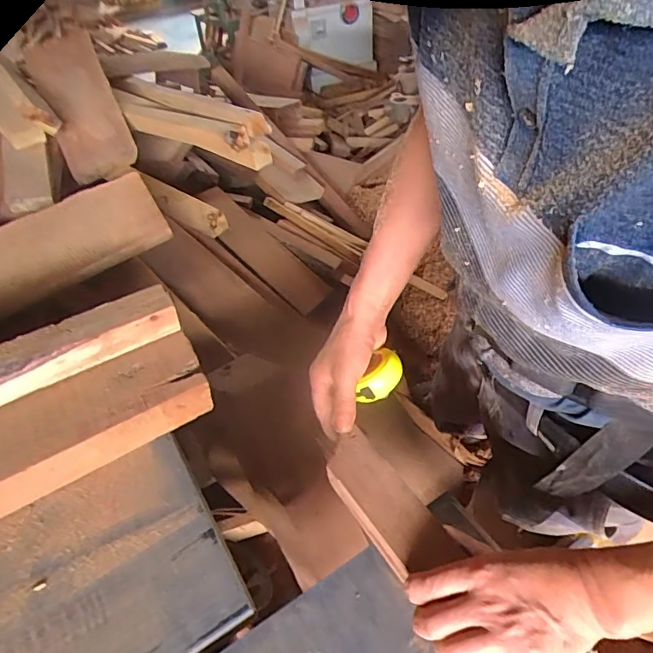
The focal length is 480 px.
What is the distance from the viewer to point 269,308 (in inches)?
46.34

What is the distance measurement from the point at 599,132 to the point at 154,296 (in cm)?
55.5

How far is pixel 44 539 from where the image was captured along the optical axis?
1.680 ft

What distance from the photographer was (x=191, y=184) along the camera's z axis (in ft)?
4.557

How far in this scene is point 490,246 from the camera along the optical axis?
333 mm

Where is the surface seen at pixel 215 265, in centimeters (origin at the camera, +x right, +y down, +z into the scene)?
(-26.5, -14.7, 115.1)

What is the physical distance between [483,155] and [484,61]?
5.2 cm

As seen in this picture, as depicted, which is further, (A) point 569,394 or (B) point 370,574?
(B) point 370,574

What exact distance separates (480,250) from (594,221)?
12.0 cm

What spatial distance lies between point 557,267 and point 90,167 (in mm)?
1256

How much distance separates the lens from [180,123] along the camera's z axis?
4.492 ft

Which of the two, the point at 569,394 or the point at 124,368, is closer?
the point at 569,394

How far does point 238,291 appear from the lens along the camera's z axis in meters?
1.148

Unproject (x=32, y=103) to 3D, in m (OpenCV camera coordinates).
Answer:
(-0.717, -0.542, 1.168)

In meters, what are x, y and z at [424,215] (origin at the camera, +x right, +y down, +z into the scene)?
(0.104, -0.118, 0.510)

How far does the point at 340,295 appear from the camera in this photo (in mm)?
1405

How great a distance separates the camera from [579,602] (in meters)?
0.363

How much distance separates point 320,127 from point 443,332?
1358 mm

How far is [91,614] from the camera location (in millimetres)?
453

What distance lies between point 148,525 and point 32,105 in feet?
3.692

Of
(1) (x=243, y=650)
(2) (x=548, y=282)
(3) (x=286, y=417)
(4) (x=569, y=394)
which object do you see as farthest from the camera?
(3) (x=286, y=417)

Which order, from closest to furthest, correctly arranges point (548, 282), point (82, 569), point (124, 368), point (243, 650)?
point (548, 282) → point (243, 650) → point (82, 569) → point (124, 368)

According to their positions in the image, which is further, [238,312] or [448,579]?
[238,312]
